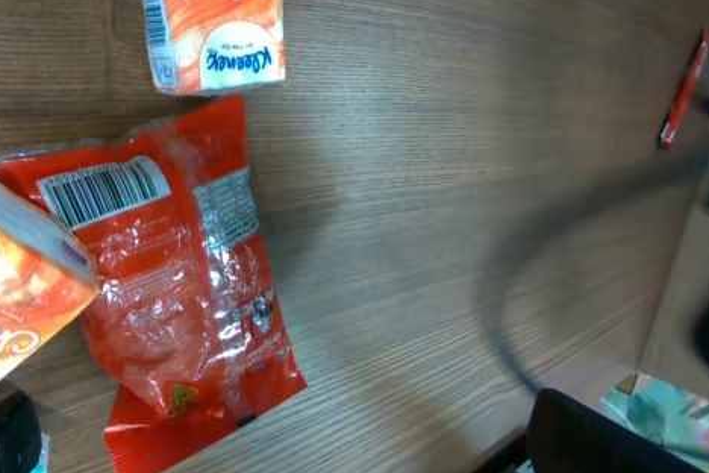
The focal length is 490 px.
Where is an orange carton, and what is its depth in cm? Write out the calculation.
Position in the image: (215, 23)
Edge pixels: (146, 32), (282, 28)
Size in the image = sqrt((282 - 146)^2 + (32 - 28)^2) = 136 px
True size ≈ 5.5 cm
Depth = focal length * true size / size in the image = 490 * 5.5 / 136 = 19.8 cm
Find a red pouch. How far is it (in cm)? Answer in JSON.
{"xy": [178, 285], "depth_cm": 20.3}
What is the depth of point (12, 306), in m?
0.159
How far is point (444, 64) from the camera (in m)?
0.324
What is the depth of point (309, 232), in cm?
29.4
